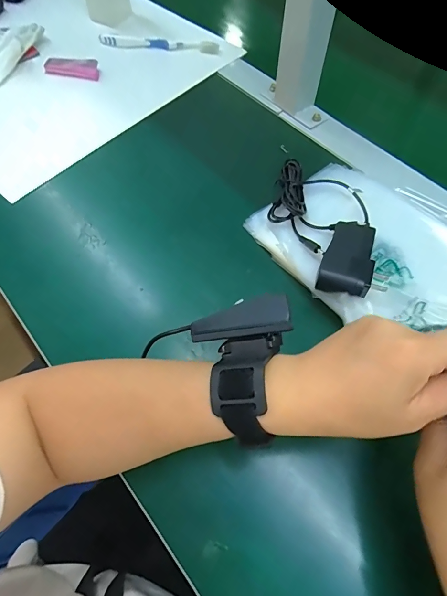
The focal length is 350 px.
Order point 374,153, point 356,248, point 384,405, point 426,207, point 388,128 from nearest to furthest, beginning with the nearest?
point 384,405
point 356,248
point 426,207
point 374,153
point 388,128

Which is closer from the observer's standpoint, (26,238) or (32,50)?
(26,238)

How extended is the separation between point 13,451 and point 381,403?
0.23 m

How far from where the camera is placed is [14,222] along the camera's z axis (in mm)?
424

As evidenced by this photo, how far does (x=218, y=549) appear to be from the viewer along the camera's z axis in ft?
0.85

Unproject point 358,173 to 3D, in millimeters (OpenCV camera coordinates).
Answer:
(158, -146, 414)

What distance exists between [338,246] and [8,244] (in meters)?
0.39

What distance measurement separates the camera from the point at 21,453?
0.23 m

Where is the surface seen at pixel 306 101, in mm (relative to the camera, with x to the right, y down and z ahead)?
(110, -263, 471)

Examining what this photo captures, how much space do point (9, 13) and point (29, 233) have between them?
471mm

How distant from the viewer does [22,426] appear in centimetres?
23.0

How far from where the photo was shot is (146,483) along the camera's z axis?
0.28m

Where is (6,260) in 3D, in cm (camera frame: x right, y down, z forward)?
(-27.3, -4.7, 44.6)

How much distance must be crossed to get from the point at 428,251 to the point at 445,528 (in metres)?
0.25

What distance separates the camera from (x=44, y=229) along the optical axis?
0.45 m

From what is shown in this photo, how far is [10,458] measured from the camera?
226 millimetres

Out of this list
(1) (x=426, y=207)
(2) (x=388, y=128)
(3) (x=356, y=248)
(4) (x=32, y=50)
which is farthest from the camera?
(2) (x=388, y=128)

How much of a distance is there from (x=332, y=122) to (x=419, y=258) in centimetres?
23.7

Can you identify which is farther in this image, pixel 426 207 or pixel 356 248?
pixel 426 207

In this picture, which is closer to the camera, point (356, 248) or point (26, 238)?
point (356, 248)

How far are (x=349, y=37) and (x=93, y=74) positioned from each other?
1.646ft

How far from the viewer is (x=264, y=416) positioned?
0.21 metres

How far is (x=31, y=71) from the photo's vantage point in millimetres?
529
